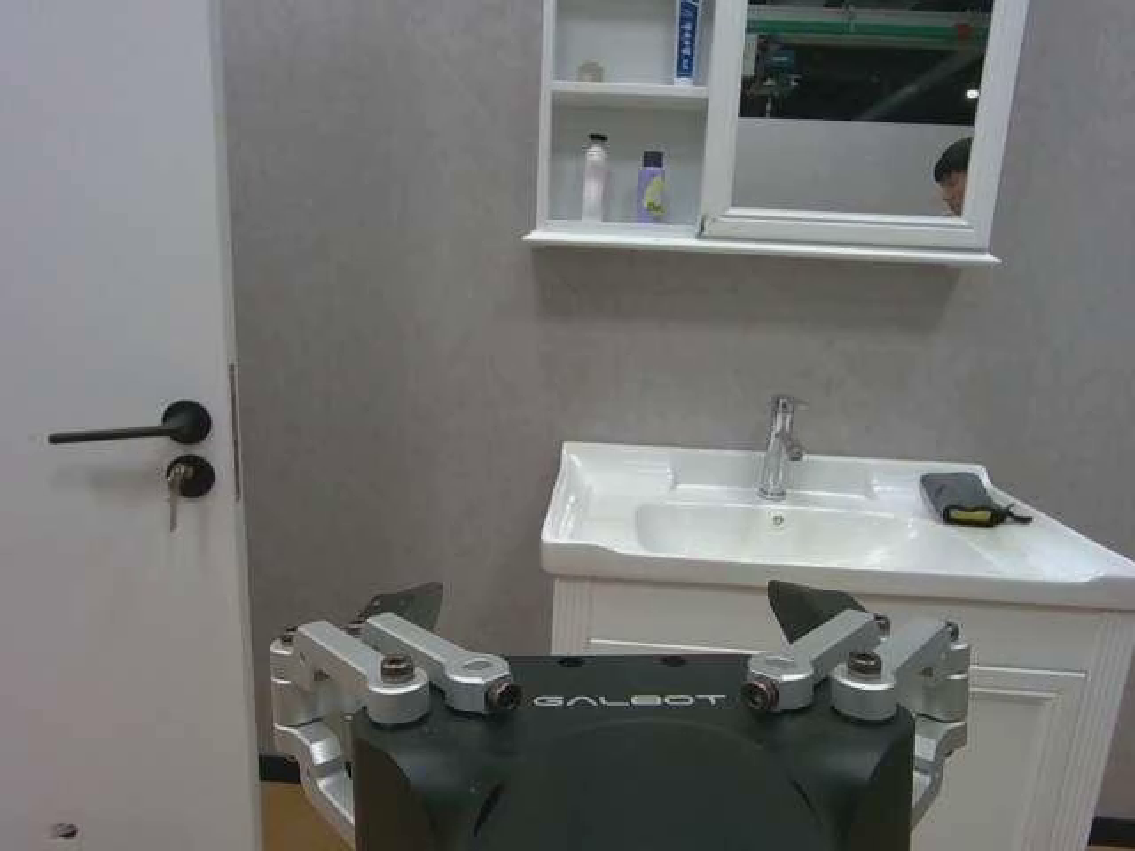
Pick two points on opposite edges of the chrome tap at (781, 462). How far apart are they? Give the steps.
True size ≈ 19.3 cm
Edges: (775, 501), (792, 398)
Size in the image = √((792 - 775)² + (501 - 398)²) = 104 px
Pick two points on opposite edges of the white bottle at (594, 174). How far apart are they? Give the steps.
True size ≈ 14.7 cm
Edges: (592, 221), (597, 134)
Size in the image = √((597 - 592)² + (221 - 134)²) = 87 px
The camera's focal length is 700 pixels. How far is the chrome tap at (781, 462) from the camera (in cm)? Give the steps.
Depth = focal length · true size / size in the image = 700 · 19.3 / 104 = 129.9 cm
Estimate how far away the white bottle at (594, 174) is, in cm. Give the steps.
Depth = focal length · true size / size in the image = 700 · 14.7 / 87 = 118.3 cm
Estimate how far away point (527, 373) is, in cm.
132.8
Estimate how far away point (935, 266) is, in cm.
124.2
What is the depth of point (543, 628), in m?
1.437
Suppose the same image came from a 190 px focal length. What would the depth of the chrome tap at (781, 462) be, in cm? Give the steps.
Depth = focal length · true size / size in the image = 190 · 19.3 / 104 = 35.3 cm
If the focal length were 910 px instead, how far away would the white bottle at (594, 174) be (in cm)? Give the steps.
Depth = focal length · true size / size in the image = 910 · 14.7 / 87 = 153.8 cm
